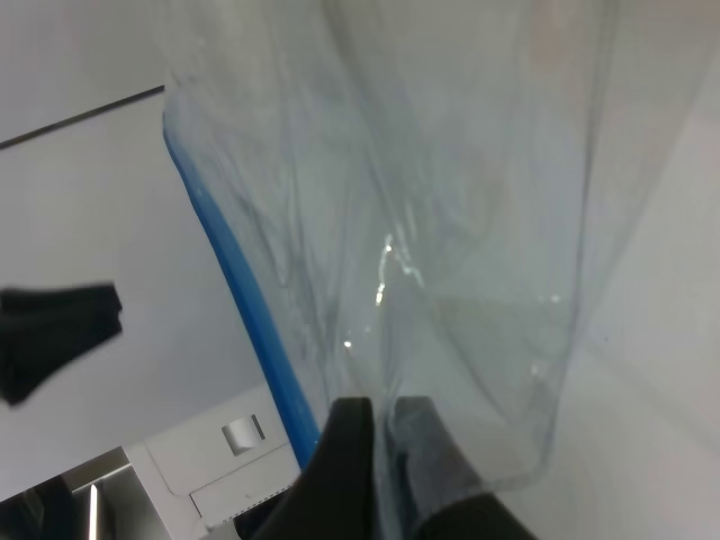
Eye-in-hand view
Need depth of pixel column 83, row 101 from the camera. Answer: About 47.4 cm
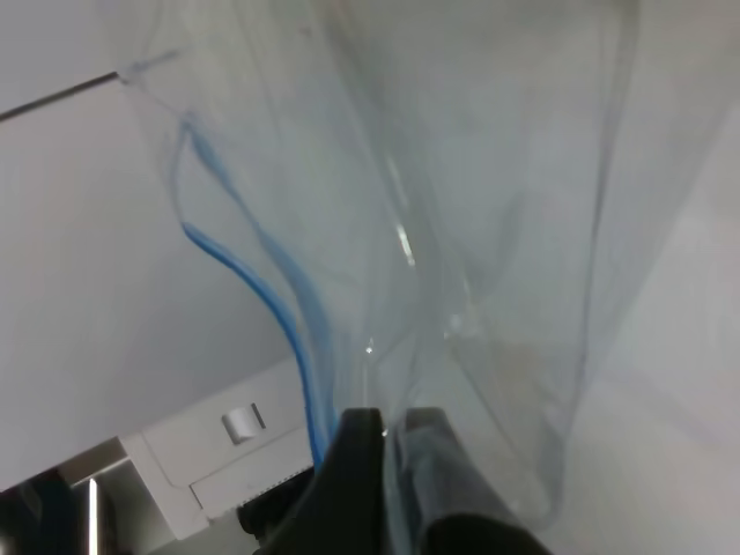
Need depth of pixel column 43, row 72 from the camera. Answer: About 46.0 cm
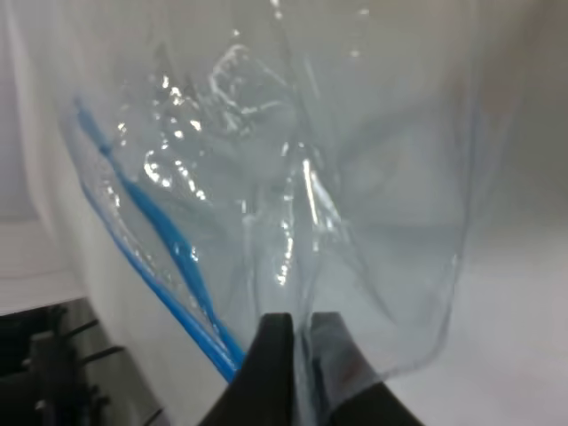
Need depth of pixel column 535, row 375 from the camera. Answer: About 9.4 cm
